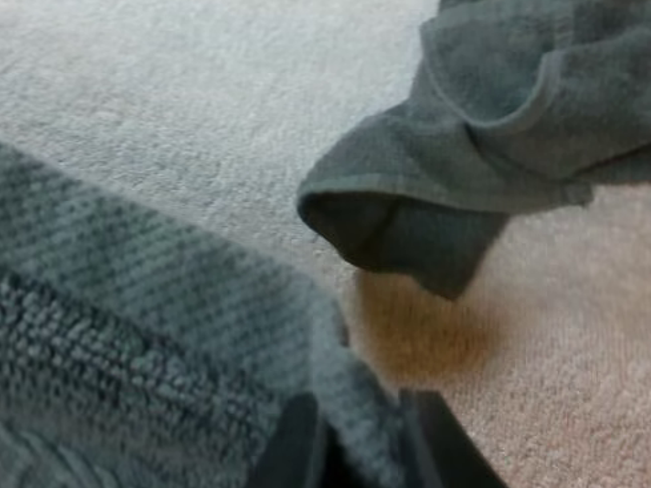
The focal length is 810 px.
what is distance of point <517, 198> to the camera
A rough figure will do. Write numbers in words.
Three hundred fifty-four millimetres
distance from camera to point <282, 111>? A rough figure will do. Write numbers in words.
Four hundred one millimetres
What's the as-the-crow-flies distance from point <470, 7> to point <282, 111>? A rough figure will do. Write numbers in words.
One hundred two millimetres
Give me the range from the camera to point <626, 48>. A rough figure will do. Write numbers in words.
Three hundred thirty-six millimetres
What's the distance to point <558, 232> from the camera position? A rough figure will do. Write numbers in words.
Three hundred fifty-nine millimetres
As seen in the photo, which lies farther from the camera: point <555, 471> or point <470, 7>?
Point <470, 7>
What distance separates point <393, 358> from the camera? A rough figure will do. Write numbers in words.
Three hundred forty-five millimetres
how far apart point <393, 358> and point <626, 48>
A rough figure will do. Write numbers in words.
One hundred sixty-one millimetres
